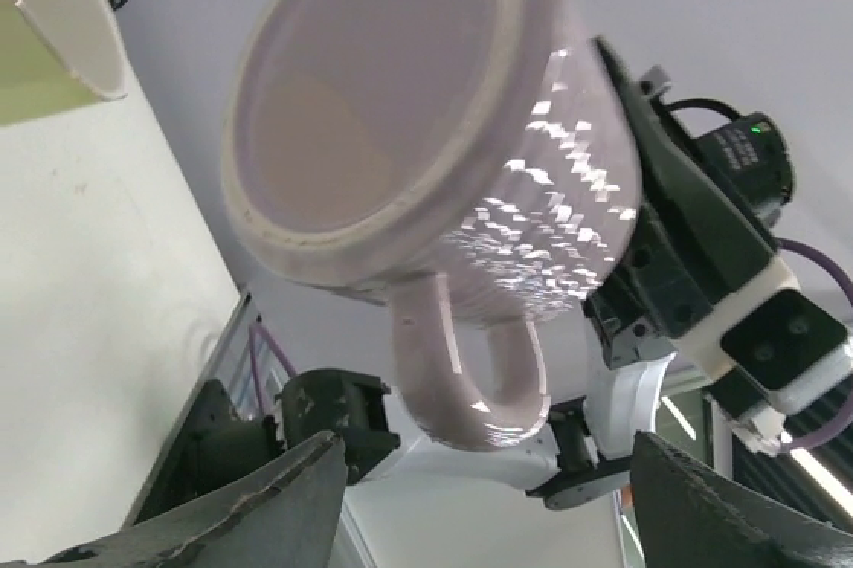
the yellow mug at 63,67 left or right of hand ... Left.
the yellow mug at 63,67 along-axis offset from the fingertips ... 0.140m.
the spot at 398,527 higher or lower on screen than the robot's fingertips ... Lower.
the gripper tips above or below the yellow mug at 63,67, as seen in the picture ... Below.
